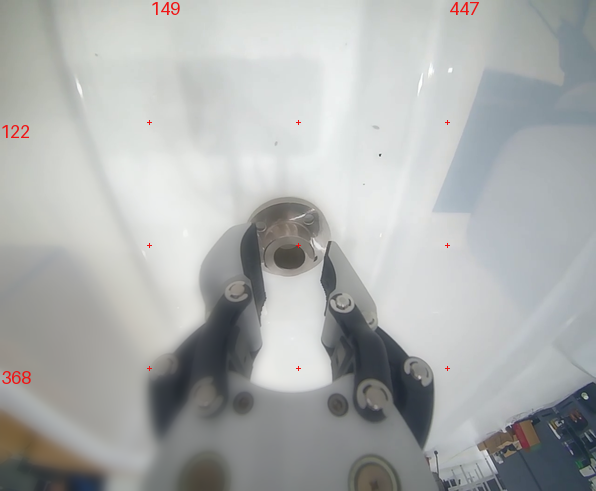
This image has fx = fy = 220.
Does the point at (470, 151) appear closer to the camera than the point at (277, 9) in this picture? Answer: nope
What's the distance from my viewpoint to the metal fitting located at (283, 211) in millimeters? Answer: 134mm
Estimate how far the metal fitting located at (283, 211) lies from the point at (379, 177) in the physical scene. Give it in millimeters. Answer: 62mm
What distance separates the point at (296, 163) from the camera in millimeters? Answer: 126mm
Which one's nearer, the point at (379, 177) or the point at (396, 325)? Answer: the point at (379, 177)
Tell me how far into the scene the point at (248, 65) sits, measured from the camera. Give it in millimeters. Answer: 100mm
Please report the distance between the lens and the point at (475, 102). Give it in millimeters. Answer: 114mm
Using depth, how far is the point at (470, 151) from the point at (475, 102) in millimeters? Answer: 28mm
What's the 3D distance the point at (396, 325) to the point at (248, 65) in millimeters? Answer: 239mm
